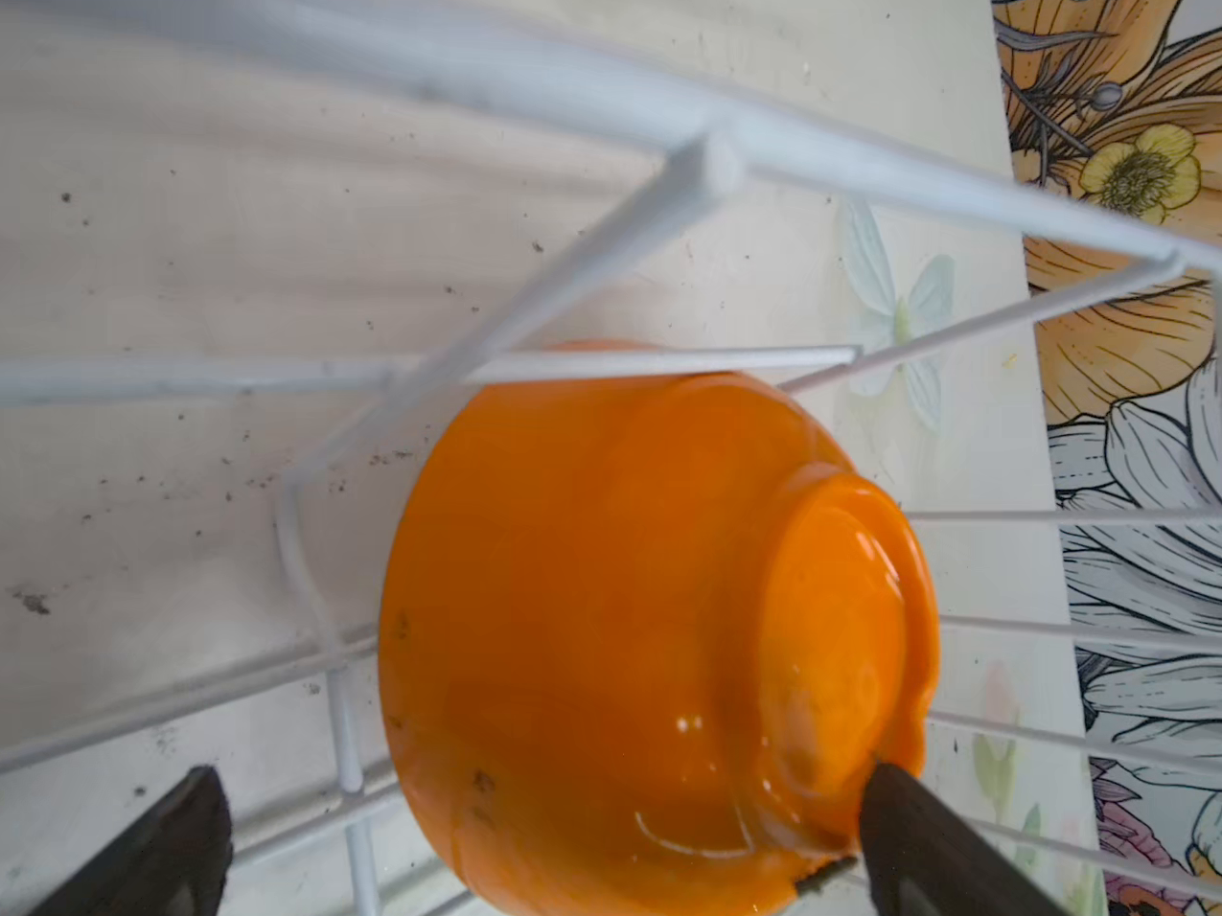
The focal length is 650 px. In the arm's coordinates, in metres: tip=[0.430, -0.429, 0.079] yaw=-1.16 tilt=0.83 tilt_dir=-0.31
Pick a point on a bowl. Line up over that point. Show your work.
Bowl: at (627, 645)
Spot straight below the gripper: (543, 812)
Offset right in the picture ≈ 0.006 m
Offset up in the picture ≈ 0.023 m
Picture right, in the arm's axes = (cos(yaw), sin(yaw)) = (cos(-1.16), sin(-1.16)) = (0.399, -0.917)
Picture up, in the arm's axes = (-sin(yaw), cos(yaw)) = (0.917, 0.399)
Move = offset right × picture right + offset up × picture up = 0.006 × (0.399, -0.917) + 0.023 × (0.917, 0.399) = (0.023, 0.004) m
Goal = tip + move = (0.430, -0.429) + (0.023, 0.004) = (0.453, -0.425) m
Distance to move = √(0.023² + 0.004²) = 0.023 m
Lined up before moving (within 0.02 m)? 0.023 ≥ 0.02, so no
